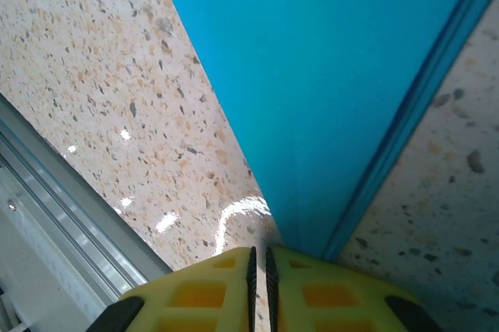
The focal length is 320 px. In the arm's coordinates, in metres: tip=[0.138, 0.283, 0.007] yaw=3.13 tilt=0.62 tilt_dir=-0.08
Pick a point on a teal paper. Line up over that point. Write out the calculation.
Teal paper: pixel (314, 37)
Going straight down, the gripper lands at: (267, 258)
Error right in the image ~ 0.013 m
Error up in the image ~ 0.063 m
Image right, in the arm's axes = (cos(yaw), sin(yaw)) = (cos(3.13), sin(3.13)) = (-1.000, 0.012)
Image up, in the arm's axes = (-sin(yaw), cos(yaw)) = (-0.012, -1.000)
Move = error right * image right + error up * image up = 0.013 * (-1.000, 0.012) + 0.063 * (-0.012, -1.000) = (-0.014, -0.063) m
Target = tip + move = (0.138, 0.283) + (-0.014, -0.063) = (0.124, 0.220) m
Length of the move = sqrt((-0.014)**2 + (-0.063)**2) = 0.065 m
Lined up already (within 0.02 m)? 0.065 >= 0.02, so no
